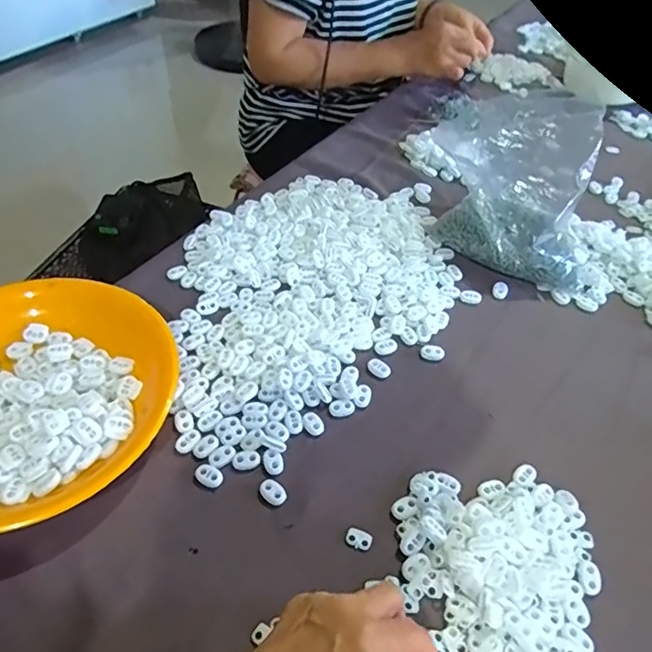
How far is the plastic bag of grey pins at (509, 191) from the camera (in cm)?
60.9
